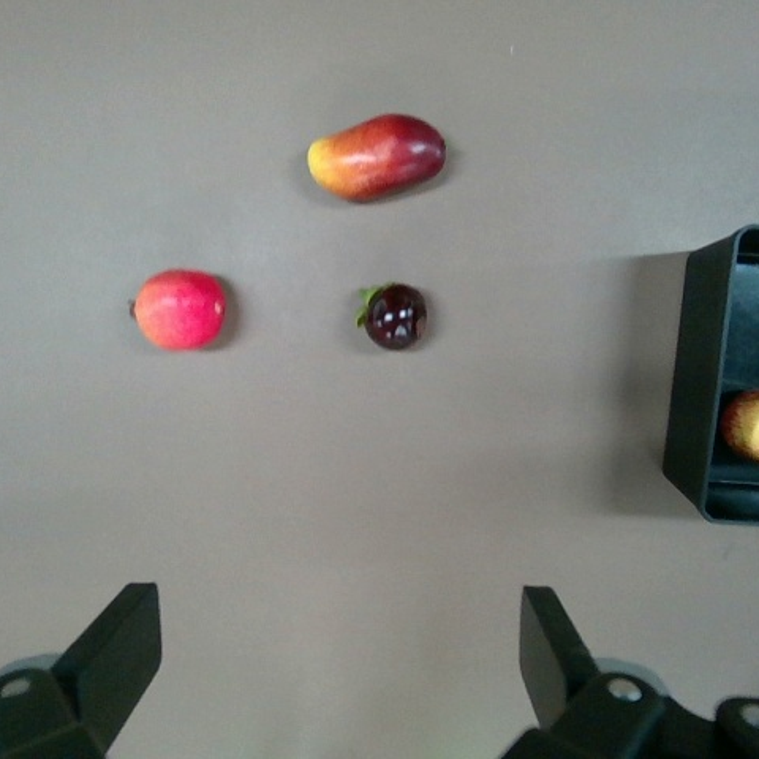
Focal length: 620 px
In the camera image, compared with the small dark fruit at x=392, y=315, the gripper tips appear lower.
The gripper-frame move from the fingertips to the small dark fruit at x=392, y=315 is 2.3 cm to the right, 9.1 cm up and 38.9 cm forward.
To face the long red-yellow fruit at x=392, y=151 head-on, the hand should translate 2.2 cm to the right and 23.0 cm up.
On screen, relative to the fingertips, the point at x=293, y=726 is lower.
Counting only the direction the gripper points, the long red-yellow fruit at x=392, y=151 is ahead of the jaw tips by 37.7 cm.
